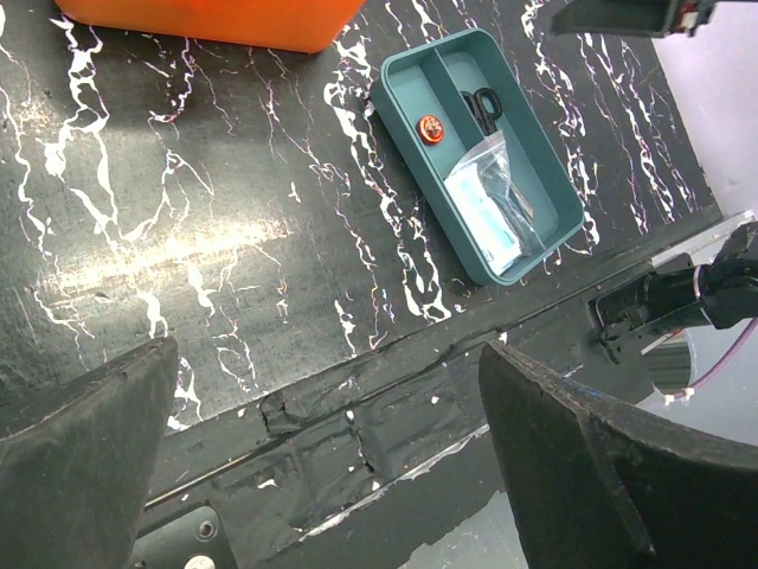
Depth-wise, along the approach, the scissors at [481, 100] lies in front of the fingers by 380 mm.
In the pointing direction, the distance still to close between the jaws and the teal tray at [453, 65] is 397 mm.
